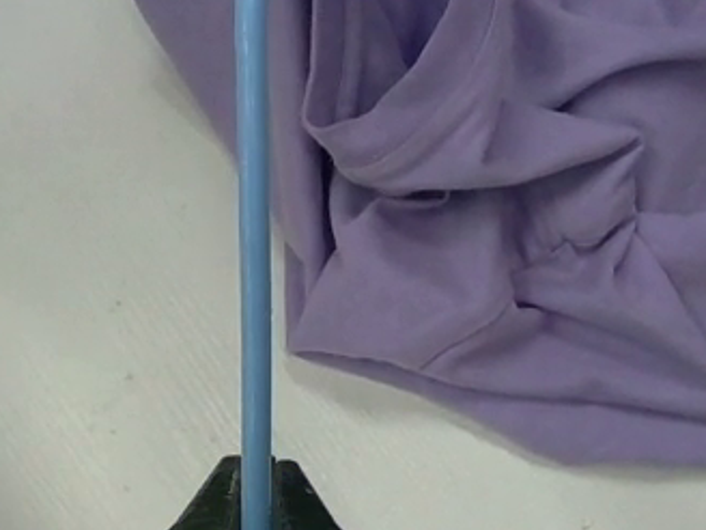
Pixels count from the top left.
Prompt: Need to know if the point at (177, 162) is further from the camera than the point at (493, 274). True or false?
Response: True.

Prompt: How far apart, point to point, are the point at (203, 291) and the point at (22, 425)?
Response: 101 mm.

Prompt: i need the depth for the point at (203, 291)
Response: 377 mm.

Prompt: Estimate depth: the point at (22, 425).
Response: 361 mm.

